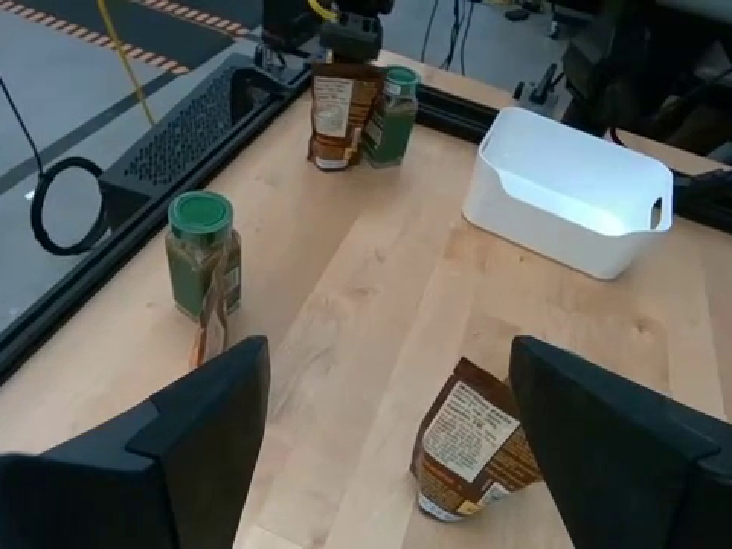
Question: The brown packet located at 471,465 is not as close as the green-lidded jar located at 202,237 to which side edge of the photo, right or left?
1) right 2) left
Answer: 2

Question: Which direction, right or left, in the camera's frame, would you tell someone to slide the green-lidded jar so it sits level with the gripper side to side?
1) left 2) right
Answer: 2

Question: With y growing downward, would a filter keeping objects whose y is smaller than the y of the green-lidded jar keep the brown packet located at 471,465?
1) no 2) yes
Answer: 1

